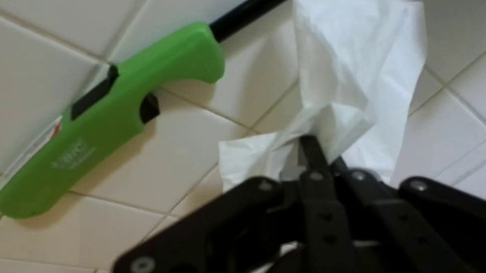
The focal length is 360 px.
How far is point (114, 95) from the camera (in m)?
0.192
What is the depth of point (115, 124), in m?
0.204
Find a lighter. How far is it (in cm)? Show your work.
Position in the image: (176, 52)
Endpoints: (85, 93), (124, 144)
Size in the image = √((124 − 85)² + (144 − 93)²) = 64 px
Real size ≈ 3.6 cm
Distance = focal length × real size ÷ size in the image = 360 × 3.6 ÷ 64 = 20.2 cm
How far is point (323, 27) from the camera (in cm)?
15.6
